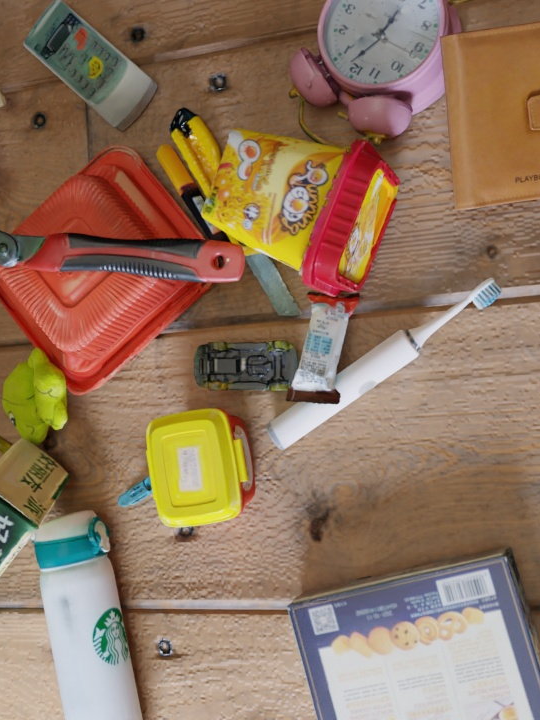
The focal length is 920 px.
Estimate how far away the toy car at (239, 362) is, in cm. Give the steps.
Edges: (193, 366), (298, 366)
Physical span ≈ 8.9 cm
Span in pixels = 298 − 193 = 105 px
Depth = focal length × physical span ÷ span in pixels = 920 × 8.9 ÷ 105 = 78.0 cm
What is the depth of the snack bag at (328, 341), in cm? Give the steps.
Edges: (333, 296), (312, 403)
Physical span ≈ 8.9 cm
Span in pixels = √((333 − 312)² + (403 − 296)²) = 109 px
Depth = focal length × physical span ÷ span in pixels = 920 × 8.9 ÷ 109 = 75.1 cm
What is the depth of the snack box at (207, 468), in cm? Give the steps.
Edges: (198, 409), (198, 526)
Physical span ≈ 9.8 cm
Span in pixels = 526 − 409 = 117 px
Depth = focal length × physical span ÷ span in pixels = 920 × 9.8 ÷ 117 = 77.1 cm
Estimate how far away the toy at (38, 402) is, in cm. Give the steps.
Edges: (34, 348), (34, 444)
Physical span ≈ 8.6 cm
Span in pixels = 444 − 348 = 96 px
Depth = focal length × physical span ÷ span in pixels = 920 × 8.6 ÷ 96 = 82.4 cm
